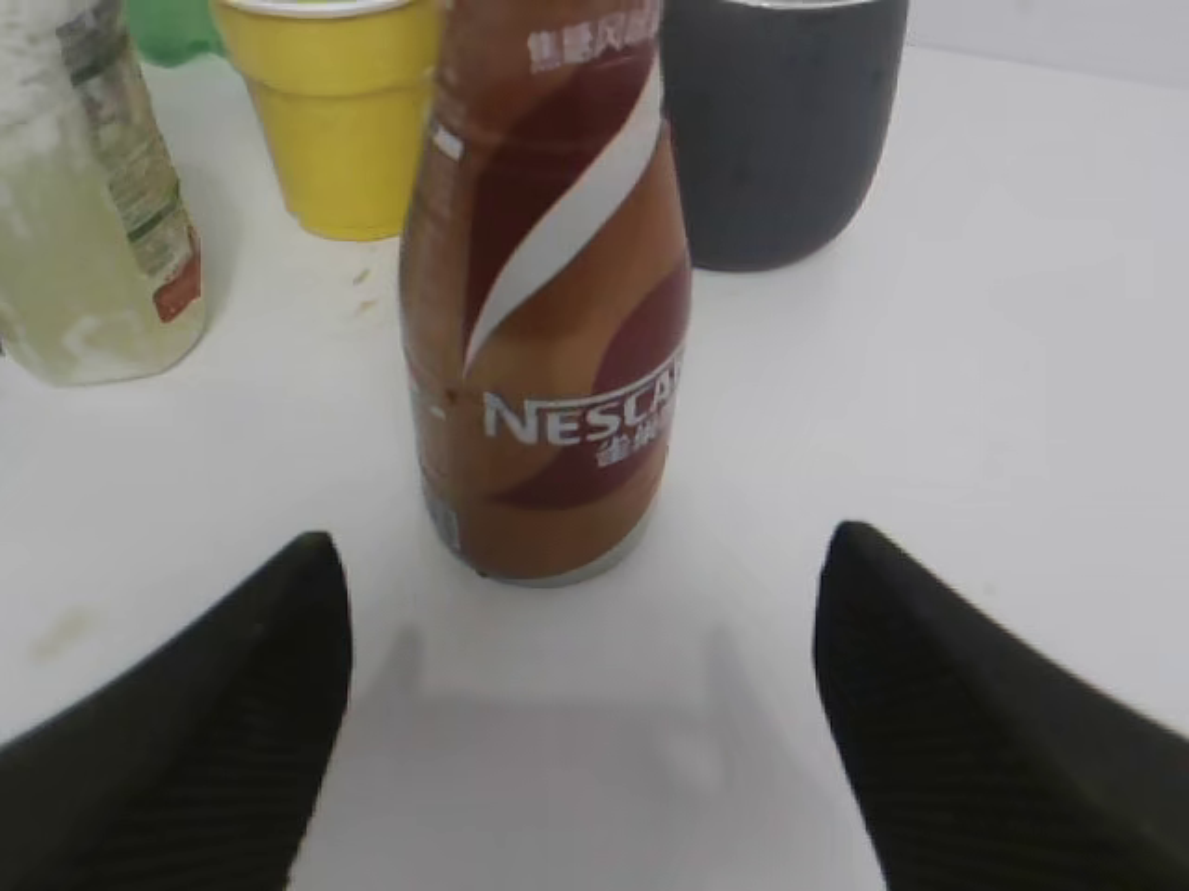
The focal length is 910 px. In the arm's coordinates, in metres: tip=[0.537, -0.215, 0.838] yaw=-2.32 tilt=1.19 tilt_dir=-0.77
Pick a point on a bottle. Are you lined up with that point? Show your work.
Bottle: pixel (548, 335)
Spot straight below the gripper: (565, 811)
Offset right in the picture: about -0.006 m
Offset up in the picture: about 0.046 m
Picture right, in the arm's axes = (cos(yaw), sin(yaw)) = (cos(-2.32), sin(-2.32)) = (-0.681, -0.732)
Picture up, in the arm's axes = (-sin(yaw), cos(yaw)) = (0.732, -0.681)
Move = offset right * picture right + offset up * picture up = -0.006 * (-0.681, -0.732) + 0.046 * (0.732, -0.681) = (0.038, -0.027) m
Goal = tip + move = (0.537, -0.215) + (0.038, -0.027) = (0.575, -0.242) m
Distance to move = sqrt(0.038^2 + (-0.027)^2) = 0.047 m
Lined up (within 0.02 m)? 0.047 >= 0.02, so no
